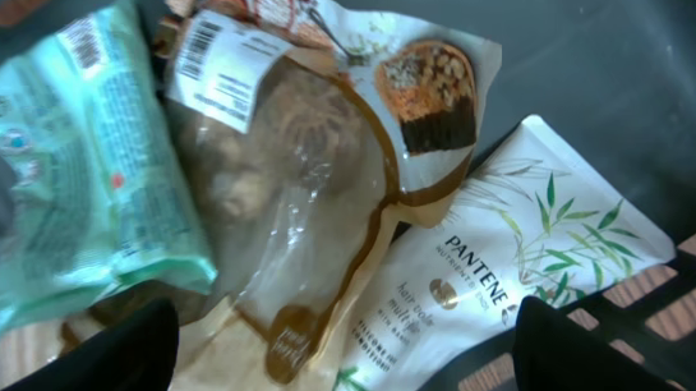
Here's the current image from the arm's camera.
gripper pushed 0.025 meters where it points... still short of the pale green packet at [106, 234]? Yes
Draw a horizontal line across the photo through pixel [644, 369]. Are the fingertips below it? No
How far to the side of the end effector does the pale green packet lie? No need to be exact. Left 0.08 meters
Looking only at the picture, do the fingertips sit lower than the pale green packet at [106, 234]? Yes
